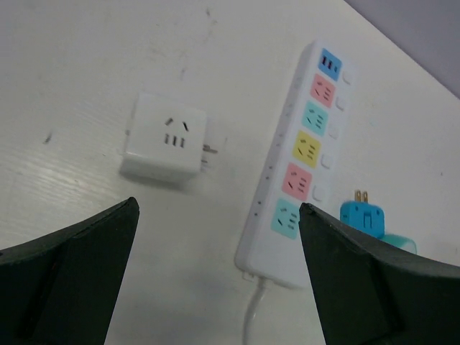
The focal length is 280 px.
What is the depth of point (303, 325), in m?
0.31
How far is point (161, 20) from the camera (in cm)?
30.1
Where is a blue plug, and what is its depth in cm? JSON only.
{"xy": [363, 215], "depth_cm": 35.9}
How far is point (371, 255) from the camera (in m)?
0.08
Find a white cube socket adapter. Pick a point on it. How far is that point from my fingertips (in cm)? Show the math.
Where the fingertips would meet: pixel (217, 207), depth: about 14.9 cm
White cube socket adapter: pixel (165, 140), depth: about 22.1 cm
Ahead = object depth - fingertip depth = 22.1 - 14.9 = 7.2 cm
Right of the fingertips: about -4.4 cm
Down from the fingertips: about -4.4 cm
Total distance = sqrt(ahead^2 + right^2 + down^2) = sqrt(7.2^2 + (-4.4)^2 + (-4.4)^2) = 9.5 cm
